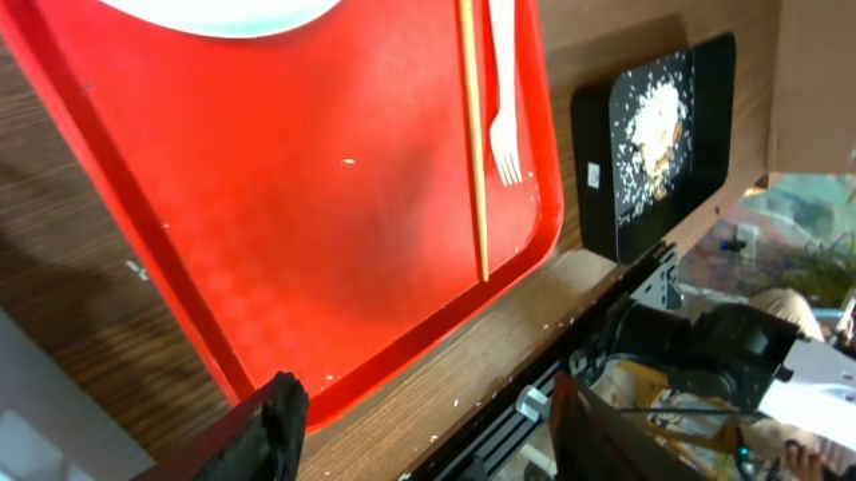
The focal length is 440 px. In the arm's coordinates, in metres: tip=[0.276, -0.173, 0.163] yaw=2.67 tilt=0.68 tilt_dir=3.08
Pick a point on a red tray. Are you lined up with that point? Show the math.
Red tray: at (304, 246)
Spot straight below the gripper: (232, 248)
Error right in the image ~ 0.040 m
Error up in the image ~ -0.004 m
Image right, in the arm's axes = (cos(yaw), sin(yaw)) = (cos(2.67), sin(2.67)) = (-0.891, 0.454)
Image up, in the arm's axes = (-sin(yaw), cos(yaw)) = (-0.454, -0.891)
Move = error right * image right + error up * image up = 0.040 * (-0.891, 0.454) + (-0.004) * (-0.454, -0.891) = (-0.034, 0.022) m
New position = tip + move = (0.276, -0.173) + (-0.034, 0.022) = (0.242, -0.151) m
Distance to move = sqrt((-0.034)**2 + 0.022**2) = 0.040 m
Lined up (within 0.02 m)? 0.040 >= 0.02, so no
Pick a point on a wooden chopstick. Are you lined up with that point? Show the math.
Wooden chopstick: at (468, 24)
Spot straight below the gripper: (232, 248)
Error right in the image ~ 0.161 m
Error up in the image ~ 0.139 m
Image right, in the arm's axes = (cos(yaw), sin(yaw)) = (cos(2.67), sin(2.67)) = (-0.891, 0.454)
Image up, in the arm's axes = (-sin(yaw), cos(yaw)) = (-0.454, -0.891)
Move = error right * image right + error up * image up = 0.161 * (-0.891, 0.454) + 0.139 * (-0.454, -0.891) = (-0.207, -0.051) m
New position = tip + move = (0.276, -0.173) + (-0.207, -0.051) = (0.069, -0.224) m
Distance to move = sqrt((-0.207)**2 + (-0.051)**2) = 0.213 m
Lined up (within 0.02 m)? 0.213 >= 0.02, so no
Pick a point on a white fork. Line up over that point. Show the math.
White fork: at (503, 127)
Spot straight below the gripper: (232, 248)
Error right in the image ~ 0.200 m
Error up in the image ~ 0.073 m
Image right, in the arm's axes = (cos(yaw), sin(yaw)) = (cos(2.67), sin(2.67)) = (-0.891, 0.454)
Image up, in the arm's axes = (-sin(yaw), cos(yaw)) = (-0.454, -0.891)
Move = error right * image right + error up * image up = 0.200 * (-0.891, 0.454) + 0.073 * (-0.454, -0.891) = (-0.211, 0.026) m
New position = tip + move = (0.276, -0.173) + (-0.211, 0.026) = (0.065, -0.147) m
Distance to move = sqrt((-0.211)**2 + 0.026**2) = 0.213 m
Already lined up (within 0.02 m)? 0.213 >= 0.02, so no
